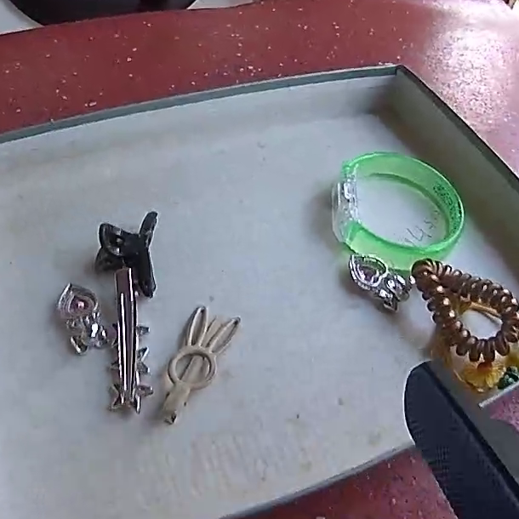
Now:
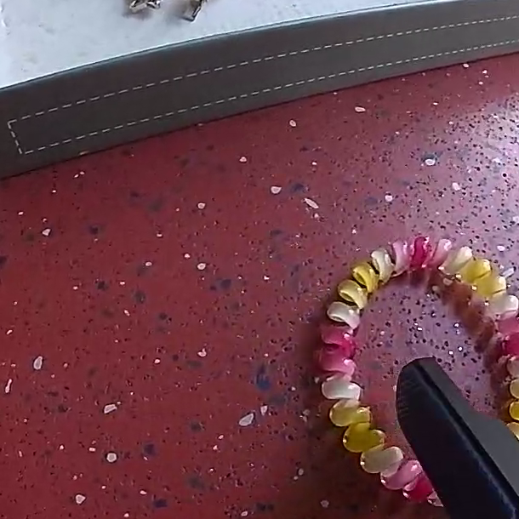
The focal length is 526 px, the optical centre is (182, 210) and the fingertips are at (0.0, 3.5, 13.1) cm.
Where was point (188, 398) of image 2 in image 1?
out of view
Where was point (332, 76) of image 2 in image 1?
[297, 490]
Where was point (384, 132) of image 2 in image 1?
out of view
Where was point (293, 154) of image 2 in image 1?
out of view
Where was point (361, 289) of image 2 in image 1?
out of view
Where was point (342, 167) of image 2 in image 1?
out of view
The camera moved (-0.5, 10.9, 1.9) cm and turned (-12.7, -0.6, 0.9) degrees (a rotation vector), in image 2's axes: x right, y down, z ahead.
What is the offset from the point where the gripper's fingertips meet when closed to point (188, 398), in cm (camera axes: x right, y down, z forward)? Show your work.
In image 1: out of view, so can't triangulate
Depth by eye ~ 12.2 cm
Right of the camera ~ 0.1 cm
Down from the camera ~ 4.6 cm
From the fingertips = (right, down, depth) - fingertips = (0.1, 4.6, 12.2) - (0.0, 3.5, 13.1) = (0.1, 1.1, -0.9) cm
Would the fingertips close on that exact spot? yes
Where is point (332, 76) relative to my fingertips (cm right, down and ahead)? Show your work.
In image 1: (297, 490)
Lens distortion: too large to triangulate
Depth by eye ~ 16.3 cm
Right of the camera ~ 4.9 cm
Down from the camera ~ -4.4 cm
From the fingertips = (right, down, depth) - fingertips = (4.9, -4.4, 16.3) - (0.0, 3.5, 13.1) = (4.9, -7.9, 3.2) cm
Would the fingertips close on that exact spot? no
